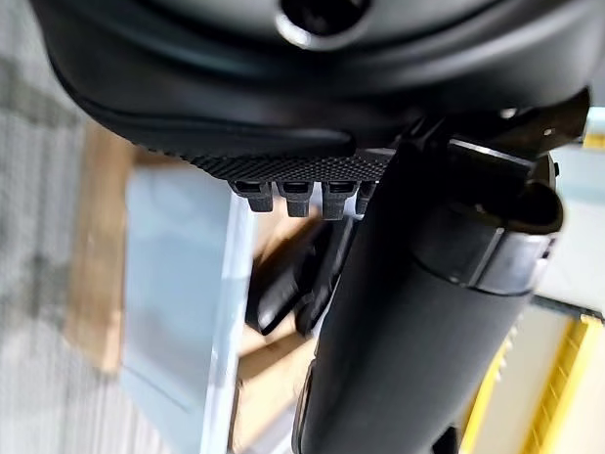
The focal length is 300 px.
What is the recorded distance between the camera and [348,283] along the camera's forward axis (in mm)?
70

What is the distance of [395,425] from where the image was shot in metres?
0.07

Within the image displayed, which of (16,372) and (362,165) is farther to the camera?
(16,372)

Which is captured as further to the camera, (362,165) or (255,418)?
(255,418)

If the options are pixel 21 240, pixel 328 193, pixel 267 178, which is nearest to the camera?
pixel 267 178

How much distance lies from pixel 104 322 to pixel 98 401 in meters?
0.33

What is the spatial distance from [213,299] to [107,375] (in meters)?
0.58

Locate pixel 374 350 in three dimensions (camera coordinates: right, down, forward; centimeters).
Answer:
(1.7, 2.8, 6.5)

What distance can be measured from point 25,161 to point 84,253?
0.631 feet

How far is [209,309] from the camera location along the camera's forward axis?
0.40 m

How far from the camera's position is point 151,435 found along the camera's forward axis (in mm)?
914

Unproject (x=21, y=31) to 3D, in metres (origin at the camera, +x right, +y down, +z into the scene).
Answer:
(-0.455, -0.316, 0.503)

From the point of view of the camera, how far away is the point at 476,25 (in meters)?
0.04

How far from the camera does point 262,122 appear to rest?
59mm

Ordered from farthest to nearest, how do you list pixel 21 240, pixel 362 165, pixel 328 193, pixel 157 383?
pixel 21 240 → pixel 157 383 → pixel 328 193 → pixel 362 165

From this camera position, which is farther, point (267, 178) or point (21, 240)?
point (21, 240)

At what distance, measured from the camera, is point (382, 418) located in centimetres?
7.1

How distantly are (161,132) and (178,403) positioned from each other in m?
0.47

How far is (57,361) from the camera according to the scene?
2.153 feet

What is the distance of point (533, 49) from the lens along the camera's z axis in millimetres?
42

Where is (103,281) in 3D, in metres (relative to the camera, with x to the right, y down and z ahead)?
(-0.385, 0.107, 0.594)

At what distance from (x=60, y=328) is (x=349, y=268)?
80.6 cm
